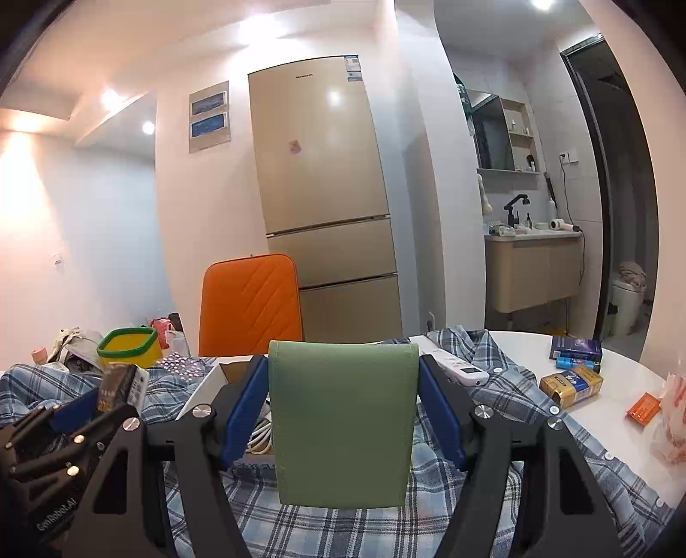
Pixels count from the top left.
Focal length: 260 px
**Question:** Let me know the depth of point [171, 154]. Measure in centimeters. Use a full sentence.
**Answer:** Measured from the camera, point [171, 154] is 138.7 centimeters away.

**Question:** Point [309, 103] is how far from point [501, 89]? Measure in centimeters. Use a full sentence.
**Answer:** Point [309, 103] lies at a distance from point [501, 89] of about 161.1 centimeters.

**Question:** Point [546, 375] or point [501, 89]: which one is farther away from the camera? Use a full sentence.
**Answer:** Ranking point [546, 375] and point [501, 89] by depth, the farther comes out as point [501, 89].

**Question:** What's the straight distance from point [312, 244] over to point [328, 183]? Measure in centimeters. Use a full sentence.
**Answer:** The actual distance between point [312, 244] and point [328, 183] is close to 26.1 centimeters.

